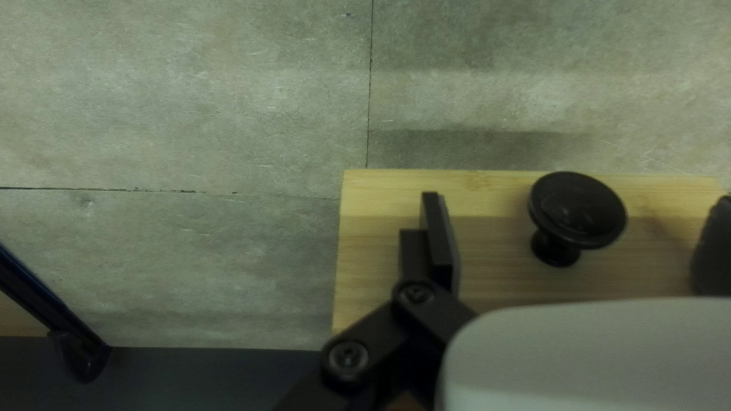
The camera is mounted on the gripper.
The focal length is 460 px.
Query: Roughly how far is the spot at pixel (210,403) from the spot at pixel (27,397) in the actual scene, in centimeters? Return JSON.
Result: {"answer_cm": 21.6}
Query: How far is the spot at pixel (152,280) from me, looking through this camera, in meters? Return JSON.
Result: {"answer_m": 0.450}
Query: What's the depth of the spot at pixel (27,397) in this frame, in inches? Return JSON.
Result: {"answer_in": 22.4}
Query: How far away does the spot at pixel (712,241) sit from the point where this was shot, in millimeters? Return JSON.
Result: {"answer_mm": 142}
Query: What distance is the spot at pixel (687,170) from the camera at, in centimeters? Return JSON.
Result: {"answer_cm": 31.1}
